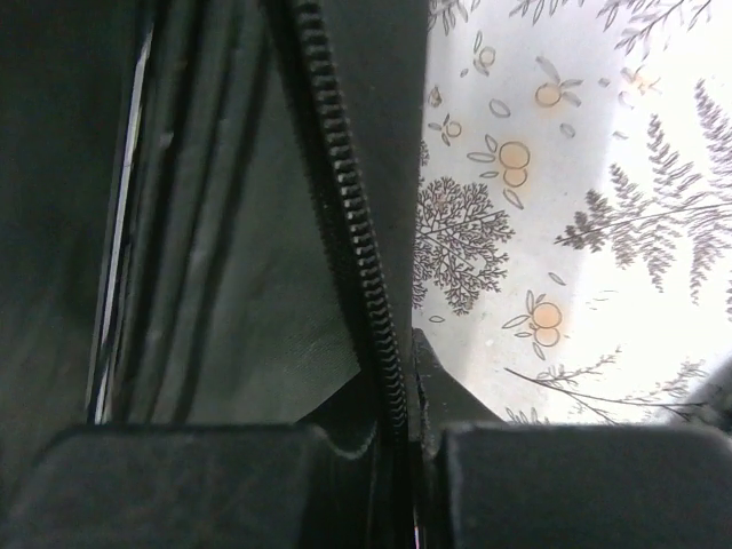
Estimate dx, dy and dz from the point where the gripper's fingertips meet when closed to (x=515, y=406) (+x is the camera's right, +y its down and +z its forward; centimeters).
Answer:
(4.5, 3.0, 3.4)

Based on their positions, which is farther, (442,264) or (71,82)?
(71,82)

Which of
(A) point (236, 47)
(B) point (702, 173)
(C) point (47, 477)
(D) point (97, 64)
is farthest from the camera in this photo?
(D) point (97, 64)

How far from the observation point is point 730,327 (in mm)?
159

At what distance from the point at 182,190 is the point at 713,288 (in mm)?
211

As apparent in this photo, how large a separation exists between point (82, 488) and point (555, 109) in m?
0.179

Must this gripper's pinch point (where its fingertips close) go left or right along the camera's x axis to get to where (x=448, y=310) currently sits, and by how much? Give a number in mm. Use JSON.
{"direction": "right", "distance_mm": 20}

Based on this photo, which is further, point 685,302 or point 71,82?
point 71,82

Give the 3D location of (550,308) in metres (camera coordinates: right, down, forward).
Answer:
(0.068, 0.012, 0.176)

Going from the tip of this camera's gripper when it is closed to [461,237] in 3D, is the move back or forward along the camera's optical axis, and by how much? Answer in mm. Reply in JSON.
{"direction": "forward", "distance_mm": 36}

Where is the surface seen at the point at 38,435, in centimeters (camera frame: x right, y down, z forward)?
(-16.1, 8.0, 25.6)

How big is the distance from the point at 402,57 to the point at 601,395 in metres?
0.144

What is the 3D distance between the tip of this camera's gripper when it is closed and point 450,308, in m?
0.045

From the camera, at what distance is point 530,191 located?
176 millimetres

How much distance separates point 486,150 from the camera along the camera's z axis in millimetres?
180

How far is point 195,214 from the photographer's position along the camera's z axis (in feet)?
0.718

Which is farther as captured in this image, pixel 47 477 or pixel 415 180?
pixel 415 180

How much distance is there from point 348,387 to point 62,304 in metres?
0.203

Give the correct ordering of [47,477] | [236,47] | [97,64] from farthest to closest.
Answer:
1. [97,64]
2. [236,47]
3. [47,477]

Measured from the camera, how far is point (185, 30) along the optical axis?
212 mm

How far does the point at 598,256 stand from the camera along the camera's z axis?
170 millimetres

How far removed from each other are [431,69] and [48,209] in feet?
0.616

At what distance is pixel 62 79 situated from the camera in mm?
233

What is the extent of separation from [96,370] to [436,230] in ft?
0.571

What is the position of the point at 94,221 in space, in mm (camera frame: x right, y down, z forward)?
(-123, -24, 235)

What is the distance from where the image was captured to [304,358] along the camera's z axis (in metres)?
0.208

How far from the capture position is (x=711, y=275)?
0.160 meters
